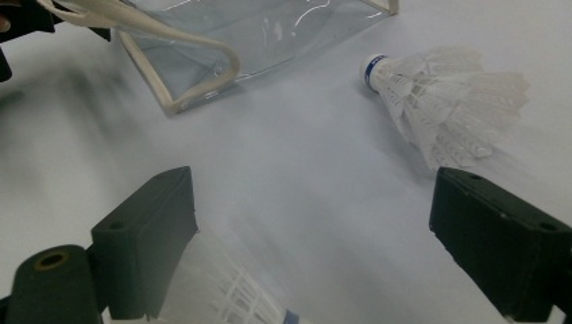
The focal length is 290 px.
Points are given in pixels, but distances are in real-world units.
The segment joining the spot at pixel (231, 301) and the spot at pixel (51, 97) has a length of 27.5 cm.
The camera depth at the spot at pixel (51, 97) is 28.1 cm.
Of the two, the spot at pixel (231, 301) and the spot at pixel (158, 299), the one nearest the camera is the spot at pixel (158, 299).
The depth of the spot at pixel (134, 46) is 30.0 cm.
